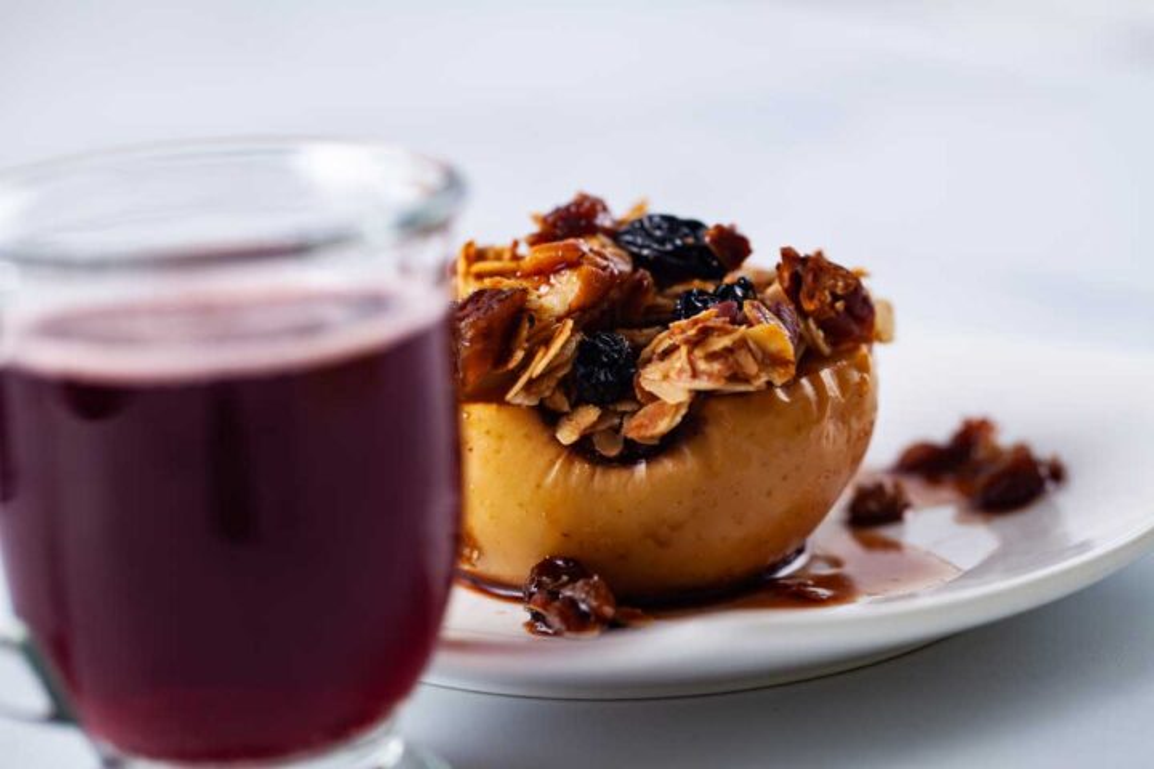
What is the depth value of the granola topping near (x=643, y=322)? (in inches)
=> about 19.2 in
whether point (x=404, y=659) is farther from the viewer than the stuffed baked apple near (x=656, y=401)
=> no
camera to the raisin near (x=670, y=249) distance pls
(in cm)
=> about 49.5 cm
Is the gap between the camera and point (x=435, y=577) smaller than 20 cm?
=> no
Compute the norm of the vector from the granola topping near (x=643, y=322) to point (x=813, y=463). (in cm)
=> about 3.8 cm
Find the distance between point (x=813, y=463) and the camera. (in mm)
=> about 481 mm
